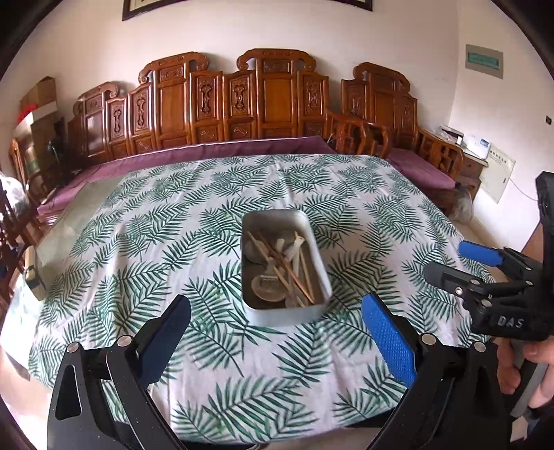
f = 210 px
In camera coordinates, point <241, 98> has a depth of 45 in.
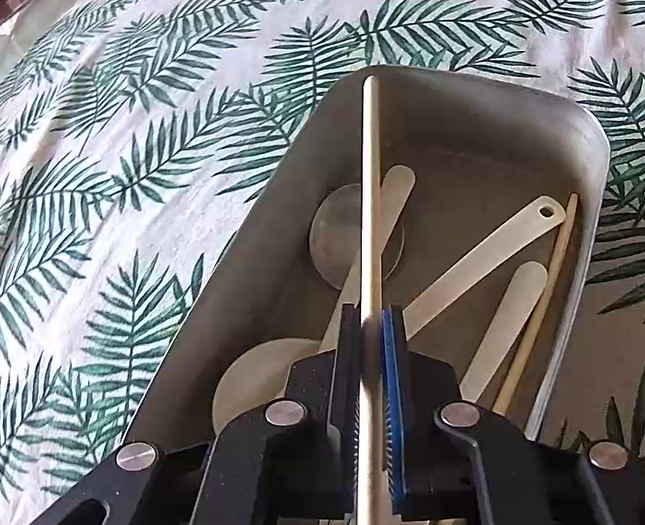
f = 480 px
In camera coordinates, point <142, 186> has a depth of 11 in.
